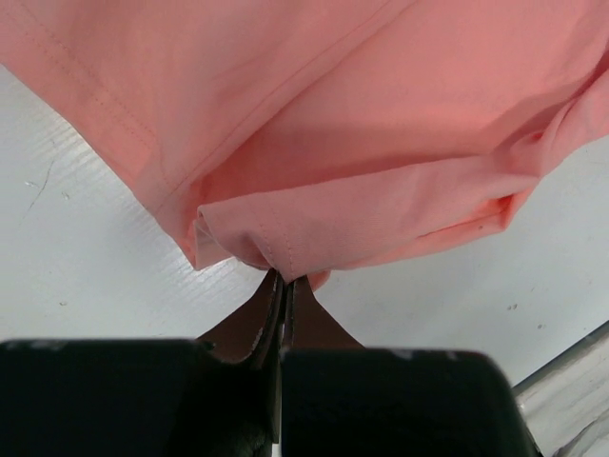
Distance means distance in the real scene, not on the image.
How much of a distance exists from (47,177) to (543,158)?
0.921ft

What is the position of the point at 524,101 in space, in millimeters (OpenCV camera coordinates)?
(134, -78, 223)

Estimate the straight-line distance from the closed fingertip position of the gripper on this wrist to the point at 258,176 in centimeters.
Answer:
7.1

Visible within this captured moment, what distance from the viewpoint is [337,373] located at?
3.2cm

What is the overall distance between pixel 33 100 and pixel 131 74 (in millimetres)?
51

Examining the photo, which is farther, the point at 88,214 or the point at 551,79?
the point at 551,79

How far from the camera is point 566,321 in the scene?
1.042 feet

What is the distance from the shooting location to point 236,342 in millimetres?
76

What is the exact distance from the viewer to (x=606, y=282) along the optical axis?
31.2 centimetres

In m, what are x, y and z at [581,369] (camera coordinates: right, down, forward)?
(0.254, 0.127, 0.335)

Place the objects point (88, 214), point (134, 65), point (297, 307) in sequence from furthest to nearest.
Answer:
point (88, 214), point (134, 65), point (297, 307)

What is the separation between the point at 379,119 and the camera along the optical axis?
203 millimetres

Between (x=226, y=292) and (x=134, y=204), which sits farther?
(x=226, y=292)

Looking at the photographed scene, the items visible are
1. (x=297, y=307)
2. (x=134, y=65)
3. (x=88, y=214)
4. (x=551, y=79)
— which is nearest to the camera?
(x=297, y=307)

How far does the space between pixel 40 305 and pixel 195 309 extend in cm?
8.7

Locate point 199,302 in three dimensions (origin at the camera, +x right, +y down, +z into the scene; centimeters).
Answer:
(-6.5, 4.5, 23.4)

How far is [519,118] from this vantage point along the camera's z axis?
0.225 metres

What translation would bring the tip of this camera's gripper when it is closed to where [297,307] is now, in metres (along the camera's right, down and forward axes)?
(0.004, 0.003, -0.050)

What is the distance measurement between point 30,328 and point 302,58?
21.5cm

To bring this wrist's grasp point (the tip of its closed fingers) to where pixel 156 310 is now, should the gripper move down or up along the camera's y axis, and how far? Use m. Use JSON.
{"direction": "down", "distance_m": 0.032}

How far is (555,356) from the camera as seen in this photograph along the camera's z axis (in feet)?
1.086

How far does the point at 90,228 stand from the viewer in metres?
0.204

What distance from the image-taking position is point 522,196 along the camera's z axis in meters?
0.243

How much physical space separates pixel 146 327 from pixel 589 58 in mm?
315

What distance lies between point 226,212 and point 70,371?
128 mm

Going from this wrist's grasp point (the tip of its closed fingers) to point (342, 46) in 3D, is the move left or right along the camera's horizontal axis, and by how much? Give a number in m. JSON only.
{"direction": "right", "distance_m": 0.025}
